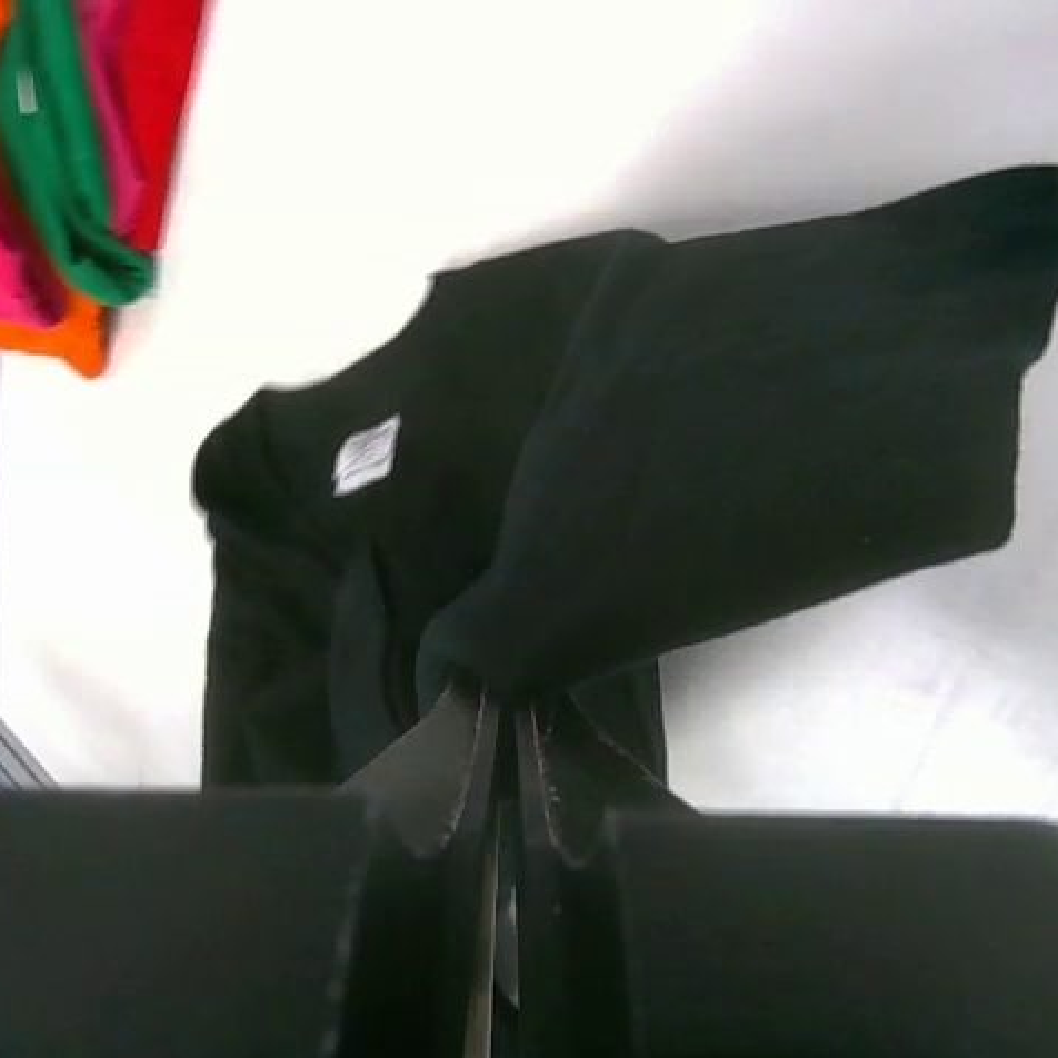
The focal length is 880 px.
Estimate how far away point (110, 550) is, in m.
0.54
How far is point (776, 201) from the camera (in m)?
0.28
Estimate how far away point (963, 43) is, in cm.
24.4
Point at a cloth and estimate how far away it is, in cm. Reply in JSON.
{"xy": [47, 132], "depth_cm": 40.2}
